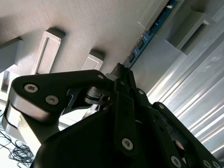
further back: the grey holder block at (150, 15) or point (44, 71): point (44, 71)
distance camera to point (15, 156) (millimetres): 1519
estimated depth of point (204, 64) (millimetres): 174
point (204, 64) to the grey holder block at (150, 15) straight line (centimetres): 10
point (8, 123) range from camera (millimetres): 77
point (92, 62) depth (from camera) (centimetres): 16
